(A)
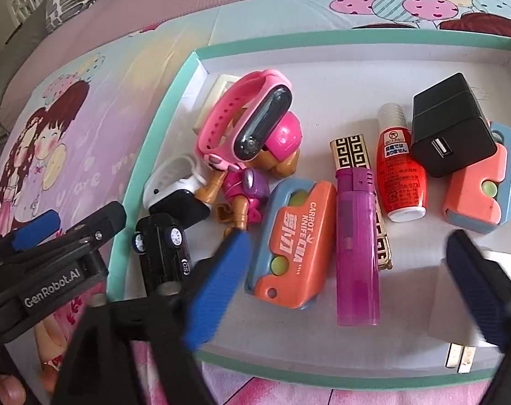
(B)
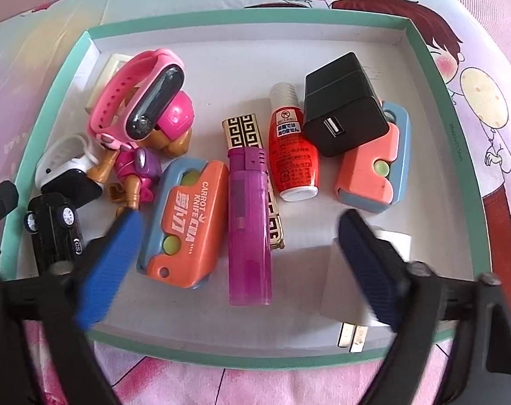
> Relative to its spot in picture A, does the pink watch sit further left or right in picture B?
left
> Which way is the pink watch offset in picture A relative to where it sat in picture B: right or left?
right
